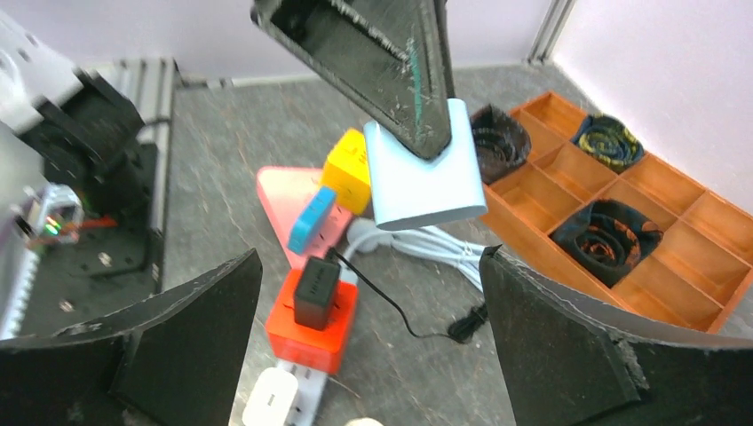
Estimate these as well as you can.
<question>Turn the image a quarter turn anticlockwise: which of the yellow cube at pixel (346, 179) or the plug at pixel (320, 277) is then nearer the right-hand edge?</question>
<answer>The plug</answer>
<question>For the plug at pixel (320, 277) and the yellow cube at pixel (346, 179) to be equally far from the camera by moving only the yellow cube at pixel (346, 179), should the yellow cube at pixel (346, 179) go toward the camera or away from the camera?</question>
<answer>Toward the camera</answer>
